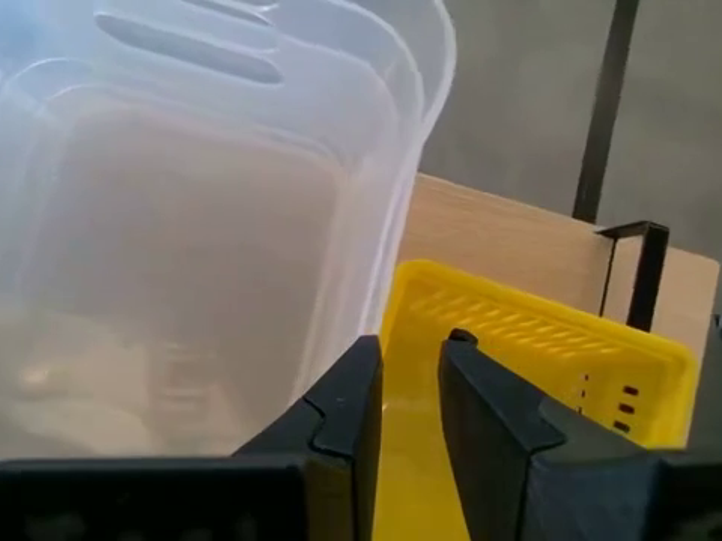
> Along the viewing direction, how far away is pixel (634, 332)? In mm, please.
I'd say 176 mm.
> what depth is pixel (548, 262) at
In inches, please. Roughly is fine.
10 in from the camera.
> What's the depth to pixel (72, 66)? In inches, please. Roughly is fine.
8 in, roughly.
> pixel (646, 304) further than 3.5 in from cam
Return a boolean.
true
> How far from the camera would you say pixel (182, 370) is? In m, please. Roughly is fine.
Estimated at 0.21 m.
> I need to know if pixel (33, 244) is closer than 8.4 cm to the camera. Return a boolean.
false
